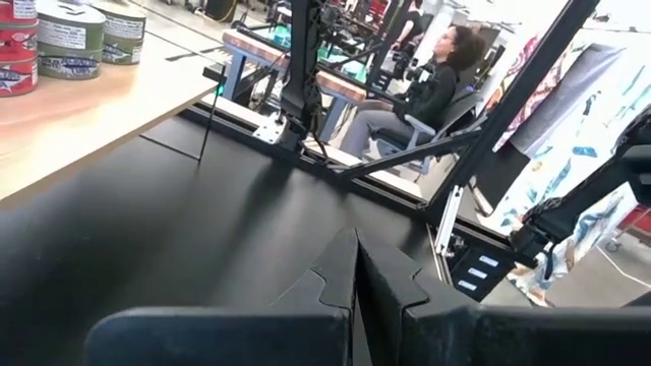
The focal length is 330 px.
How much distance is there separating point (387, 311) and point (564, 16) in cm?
68.1

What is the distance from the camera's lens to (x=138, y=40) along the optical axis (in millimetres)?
445

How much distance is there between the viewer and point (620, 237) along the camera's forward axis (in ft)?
11.933

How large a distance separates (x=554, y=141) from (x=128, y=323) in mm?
3291

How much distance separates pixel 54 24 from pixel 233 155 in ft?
1.161

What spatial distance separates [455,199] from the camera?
69.1 centimetres

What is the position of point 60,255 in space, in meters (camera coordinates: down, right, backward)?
(0.074, -0.283, -0.345)

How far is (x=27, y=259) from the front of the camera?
0.330 m

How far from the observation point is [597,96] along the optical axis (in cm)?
249.2

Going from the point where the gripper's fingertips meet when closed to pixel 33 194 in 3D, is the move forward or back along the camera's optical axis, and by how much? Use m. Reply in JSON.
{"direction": "forward", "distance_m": 0.124}

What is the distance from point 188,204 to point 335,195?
291 mm

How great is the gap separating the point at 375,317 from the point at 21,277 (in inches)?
15.36

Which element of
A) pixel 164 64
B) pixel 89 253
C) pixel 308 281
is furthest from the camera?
pixel 164 64

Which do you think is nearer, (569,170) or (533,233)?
(533,233)

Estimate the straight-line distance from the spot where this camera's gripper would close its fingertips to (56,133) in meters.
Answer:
0.304

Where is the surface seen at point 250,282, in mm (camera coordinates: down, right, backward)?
(121, -97, -415)

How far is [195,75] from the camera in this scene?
0.519 m

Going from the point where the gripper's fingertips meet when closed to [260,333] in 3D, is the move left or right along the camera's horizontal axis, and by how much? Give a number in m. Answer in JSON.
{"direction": "left", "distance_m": 0.017}

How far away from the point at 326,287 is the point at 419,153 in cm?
65.3

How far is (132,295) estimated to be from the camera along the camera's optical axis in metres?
0.341

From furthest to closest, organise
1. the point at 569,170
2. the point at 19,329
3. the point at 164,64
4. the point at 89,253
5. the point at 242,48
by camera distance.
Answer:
the point at 569,170
the point at 242,48
the point at 164,64
the point at 89,253
the point at 19,329

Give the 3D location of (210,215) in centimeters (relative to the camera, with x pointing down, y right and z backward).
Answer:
(4.3, -17.3, -48.5)

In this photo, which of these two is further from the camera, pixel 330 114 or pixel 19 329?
pixel 330 114

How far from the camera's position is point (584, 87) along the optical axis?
8.754ft

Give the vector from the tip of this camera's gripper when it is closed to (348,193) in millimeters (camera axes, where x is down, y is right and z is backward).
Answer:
(-3, 34, -597)

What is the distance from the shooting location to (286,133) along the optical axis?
0.718 metres

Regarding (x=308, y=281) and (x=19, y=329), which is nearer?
(x=308, y=281)
